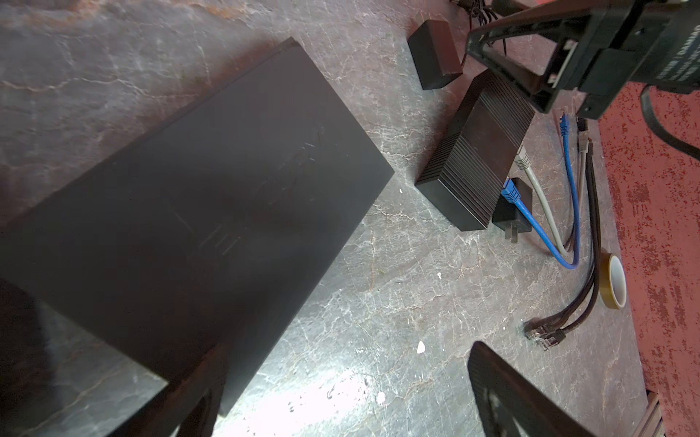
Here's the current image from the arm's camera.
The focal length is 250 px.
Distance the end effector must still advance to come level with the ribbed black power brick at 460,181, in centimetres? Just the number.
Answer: 13.7
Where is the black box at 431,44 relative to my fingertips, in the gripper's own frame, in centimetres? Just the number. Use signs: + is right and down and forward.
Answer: 8.1, -11.9, 20.7
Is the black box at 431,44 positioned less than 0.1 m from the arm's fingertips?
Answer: No
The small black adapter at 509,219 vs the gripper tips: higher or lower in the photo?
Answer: Higher
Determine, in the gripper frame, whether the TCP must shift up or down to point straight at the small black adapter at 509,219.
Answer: down
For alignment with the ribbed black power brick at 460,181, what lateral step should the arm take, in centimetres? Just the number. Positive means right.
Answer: 9.8
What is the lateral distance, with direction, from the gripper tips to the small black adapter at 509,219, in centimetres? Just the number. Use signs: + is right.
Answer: 17.4
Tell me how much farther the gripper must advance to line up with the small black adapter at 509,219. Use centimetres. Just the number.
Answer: 16.8
